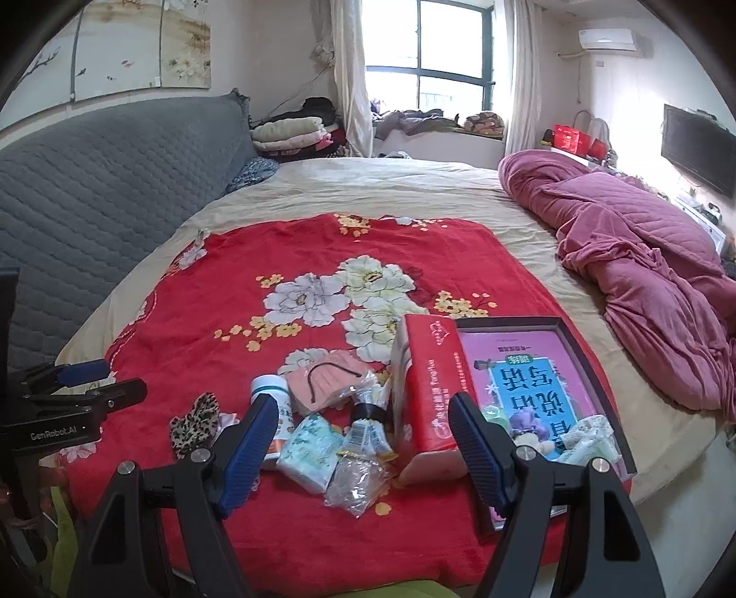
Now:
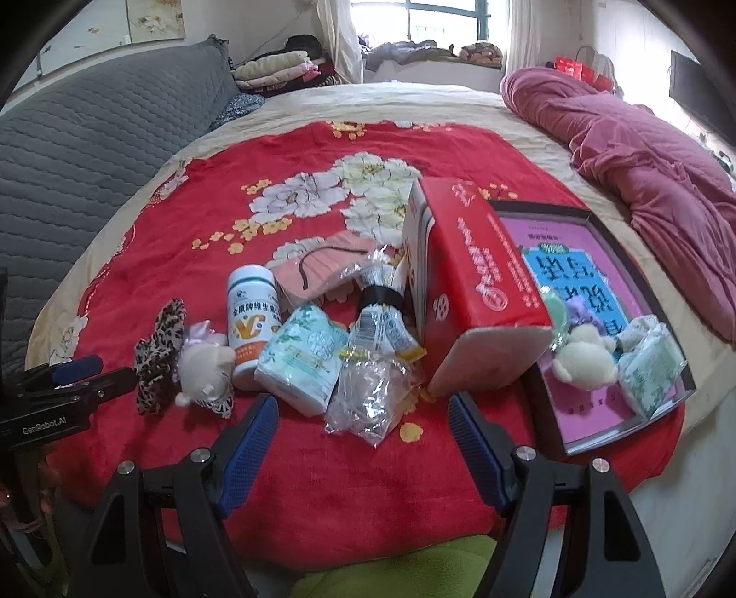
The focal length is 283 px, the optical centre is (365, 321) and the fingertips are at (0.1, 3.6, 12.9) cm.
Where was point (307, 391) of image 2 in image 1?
[314, 479]
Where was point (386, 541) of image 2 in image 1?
[360, 578]
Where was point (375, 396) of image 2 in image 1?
[359, 486]
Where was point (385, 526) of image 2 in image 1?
[360, 568]
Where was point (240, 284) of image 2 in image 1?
[262, 390]
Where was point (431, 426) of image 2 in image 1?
[397, 505]
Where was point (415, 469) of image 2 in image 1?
[383, 532]
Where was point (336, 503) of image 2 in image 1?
[327, 551]
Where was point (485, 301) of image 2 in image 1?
[436, 432]
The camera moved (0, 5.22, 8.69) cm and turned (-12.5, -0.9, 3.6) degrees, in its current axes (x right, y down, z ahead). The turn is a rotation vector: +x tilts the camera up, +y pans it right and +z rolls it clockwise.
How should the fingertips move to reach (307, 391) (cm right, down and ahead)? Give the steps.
In image 1: (314, 479)
Lens distortion: too large to triangulate
Depth ≈ 17.6 cm
Right of the camera ≈ -3.7 cm
Down from the camera ≈ 4.5 cm
Offset = (right, down, depth) - fingertips = (-3.7, 4.5, 17.6) - (0.1, 3.6, 12.9) = (-3.8, 0.9, 4.7) cm
Between the fingers? no
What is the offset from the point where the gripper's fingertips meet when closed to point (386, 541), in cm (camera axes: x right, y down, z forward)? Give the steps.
In image 1: (360, 578)
Lens distortion: too large to triangulate
Depth ≈ 13.6 cm
Right of the camera ≈ 1.3 cm
Down from the camera ≈ 13.6 cm
Offset = (right, down, depth) - fingertips = (1.3, 13.6, 13.6) - (0.1, 3.6, 12.9) = (1.2, 10.0, 0.7) cm
Between the fingers? no
